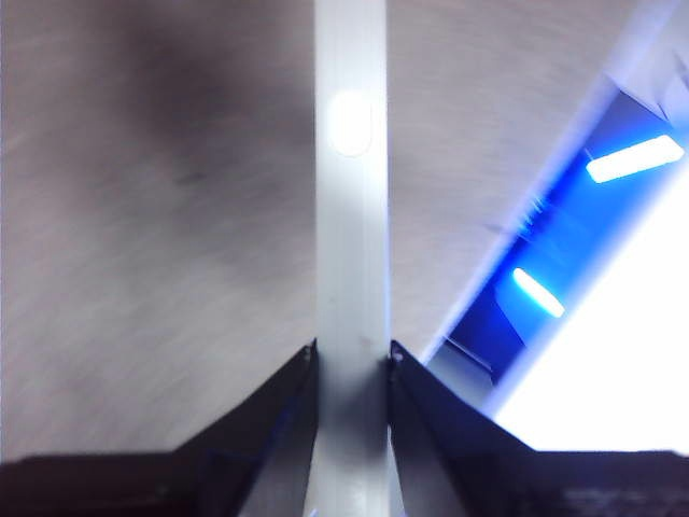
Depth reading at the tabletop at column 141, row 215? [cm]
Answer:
25.9
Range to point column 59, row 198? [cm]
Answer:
26.1
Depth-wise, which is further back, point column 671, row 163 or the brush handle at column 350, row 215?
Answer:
point column 671, row 163
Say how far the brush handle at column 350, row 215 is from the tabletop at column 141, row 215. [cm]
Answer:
18.4
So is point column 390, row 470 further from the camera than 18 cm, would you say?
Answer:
no
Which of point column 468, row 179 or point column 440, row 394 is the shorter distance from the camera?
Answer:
point column 440, row 394
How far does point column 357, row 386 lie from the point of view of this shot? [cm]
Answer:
11.4
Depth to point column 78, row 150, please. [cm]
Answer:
25.7
